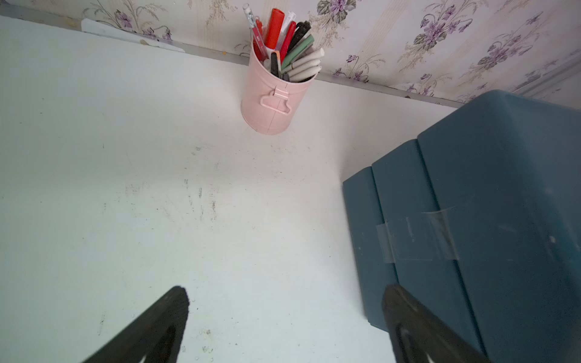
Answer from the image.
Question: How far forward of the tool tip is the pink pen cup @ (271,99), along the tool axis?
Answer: Looks like 23.1 centimeters.

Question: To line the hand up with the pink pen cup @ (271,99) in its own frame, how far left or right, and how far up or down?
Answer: Move 2.2 centimeters to the left and 5.4 centimeters up.

